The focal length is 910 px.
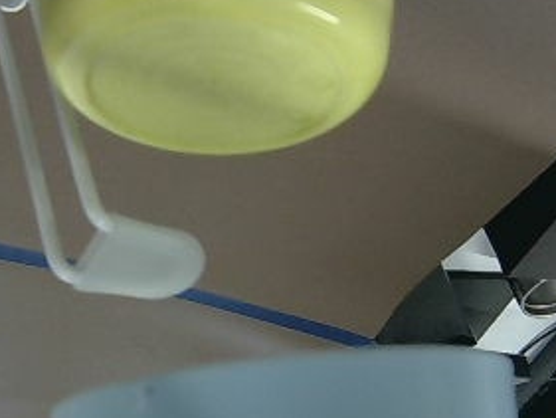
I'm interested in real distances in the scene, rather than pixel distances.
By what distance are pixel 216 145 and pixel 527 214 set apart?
430mm

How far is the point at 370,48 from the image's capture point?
0.147 meters

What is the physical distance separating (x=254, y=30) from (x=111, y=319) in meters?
0.345

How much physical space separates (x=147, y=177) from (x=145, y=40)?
254 millimetres

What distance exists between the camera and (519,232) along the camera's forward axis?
57.0 cm

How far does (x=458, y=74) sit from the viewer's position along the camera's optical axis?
0.387 meters

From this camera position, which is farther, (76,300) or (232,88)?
(76,300)

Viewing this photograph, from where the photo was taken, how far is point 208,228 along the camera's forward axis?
1.396 feet

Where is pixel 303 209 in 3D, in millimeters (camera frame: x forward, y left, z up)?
(430, -12, 0)

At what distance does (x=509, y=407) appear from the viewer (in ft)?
0.412

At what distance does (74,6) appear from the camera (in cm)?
13.9

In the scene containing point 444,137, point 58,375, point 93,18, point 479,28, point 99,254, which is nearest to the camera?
point 93,18

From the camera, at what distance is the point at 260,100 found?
6.03 inches

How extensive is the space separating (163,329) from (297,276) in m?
0.077

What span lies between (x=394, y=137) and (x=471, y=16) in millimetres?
65

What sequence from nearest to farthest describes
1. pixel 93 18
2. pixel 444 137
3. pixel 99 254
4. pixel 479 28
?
pixel 93 18 < pixel 99 254 < pixel 479 28 < pixel 444 137

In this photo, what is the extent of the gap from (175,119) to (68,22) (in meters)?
0.027

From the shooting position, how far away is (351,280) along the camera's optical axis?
0.485 m

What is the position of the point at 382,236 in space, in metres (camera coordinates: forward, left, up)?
(0.462, -0.052, -0.014)

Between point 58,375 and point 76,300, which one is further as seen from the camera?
point 58,375

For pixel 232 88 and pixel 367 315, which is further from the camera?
pixel 367 315

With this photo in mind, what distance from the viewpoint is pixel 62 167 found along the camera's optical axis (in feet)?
1.225

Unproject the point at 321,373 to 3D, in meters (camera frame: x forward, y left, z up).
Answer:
(0.110, -0.005, -0.020)
